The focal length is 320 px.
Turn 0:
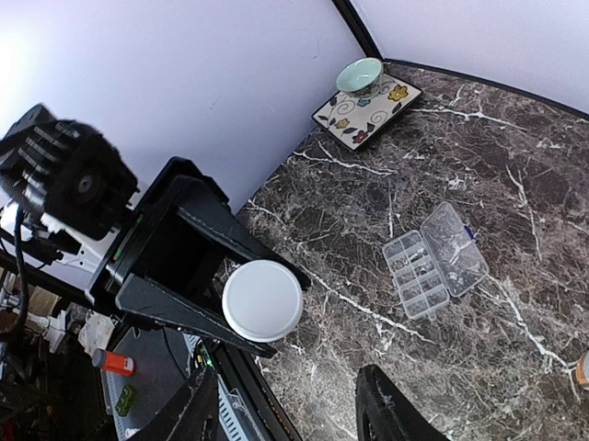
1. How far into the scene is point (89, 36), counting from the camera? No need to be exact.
46 cm.
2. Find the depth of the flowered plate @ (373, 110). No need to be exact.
65 cm.
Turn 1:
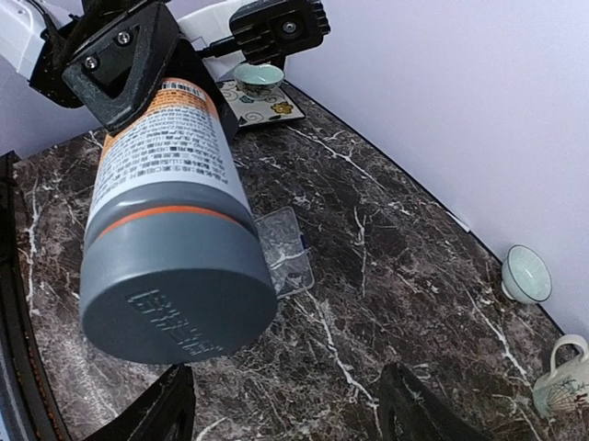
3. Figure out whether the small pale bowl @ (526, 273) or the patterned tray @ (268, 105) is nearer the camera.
The small pale bowl.
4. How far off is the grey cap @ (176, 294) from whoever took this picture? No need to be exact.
6 cm.
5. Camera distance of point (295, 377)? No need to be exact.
34 cm.
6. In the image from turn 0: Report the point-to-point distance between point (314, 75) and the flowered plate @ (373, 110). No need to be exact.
20 cm.
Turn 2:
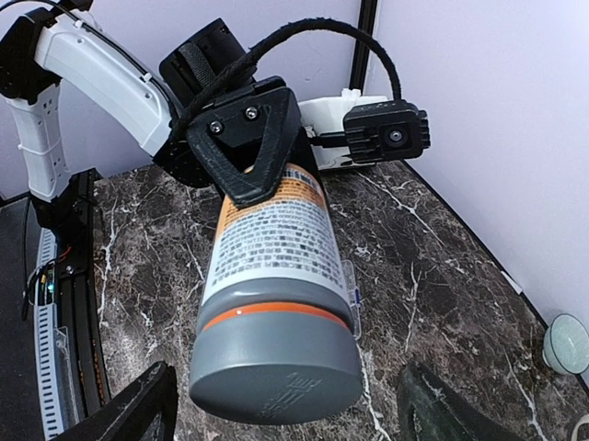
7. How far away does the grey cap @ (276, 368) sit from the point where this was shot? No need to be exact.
7 cm.
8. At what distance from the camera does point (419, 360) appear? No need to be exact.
41 cm.
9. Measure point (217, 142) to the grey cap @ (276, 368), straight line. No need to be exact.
13 cm.
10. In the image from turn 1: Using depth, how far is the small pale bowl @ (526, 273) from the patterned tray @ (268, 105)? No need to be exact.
64 cm.
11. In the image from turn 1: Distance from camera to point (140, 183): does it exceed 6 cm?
Yes.
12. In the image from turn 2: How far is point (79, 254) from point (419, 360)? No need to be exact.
60 cm.
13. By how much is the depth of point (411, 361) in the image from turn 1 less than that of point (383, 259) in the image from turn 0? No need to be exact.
11 cm.
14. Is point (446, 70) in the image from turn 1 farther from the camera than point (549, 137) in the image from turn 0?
Yes.
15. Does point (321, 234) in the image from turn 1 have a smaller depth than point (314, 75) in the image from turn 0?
Yes.
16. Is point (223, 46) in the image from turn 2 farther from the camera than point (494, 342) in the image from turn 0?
No.
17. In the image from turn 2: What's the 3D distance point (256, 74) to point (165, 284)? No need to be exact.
52 cm.
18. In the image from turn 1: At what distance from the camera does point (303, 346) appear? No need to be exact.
37 cm.
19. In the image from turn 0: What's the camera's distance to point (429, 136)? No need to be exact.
54 cm.
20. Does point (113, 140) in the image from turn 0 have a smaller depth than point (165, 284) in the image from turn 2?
No.
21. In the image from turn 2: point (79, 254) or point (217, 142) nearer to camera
Point (217, 142).
